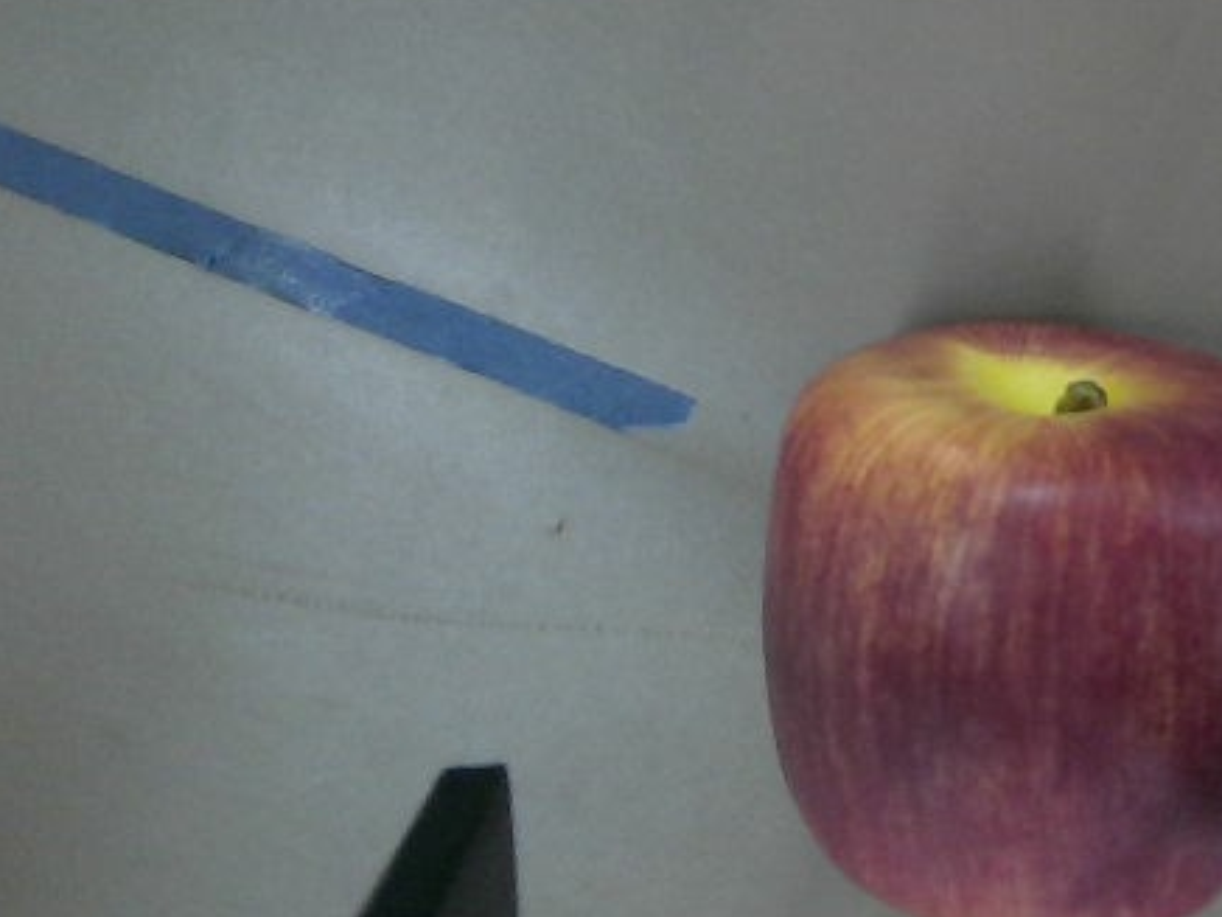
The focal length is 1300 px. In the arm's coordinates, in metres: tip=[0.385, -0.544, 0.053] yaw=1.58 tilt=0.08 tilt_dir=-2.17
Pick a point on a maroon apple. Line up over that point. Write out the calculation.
Maroon apple: at (1052, 534)
Where the gripper would land: (900, 786)
Gap right in the image ≈ 0.017 m
Gap up in the image ≈ 0.035 m
Image right, in the arm's axes = (cos(yaw), sin(yaw)) = (cos(1.58), sin(1.58)) = (-0.009, 1.000)
Image up, in the arm's axes = (-sin(yaw), cos(yaw)) = (-1.000, -0.009)
Move = gap right × image right + gap up × image up = 0.017 × (-0.009, 1.000) + 0.035 × (-1.000, -0.009) = (-0.035, 0.017) m
Goal = tip + move = (0.385, -0.544) + (-0.035, 0.017) = (0.350, -0.527) m
Length of the move = √((-0.035)² + 0.017²) = 0.039 m
Already lined up (within 0.02 m)? 0.039 ≥ 0.02, so no
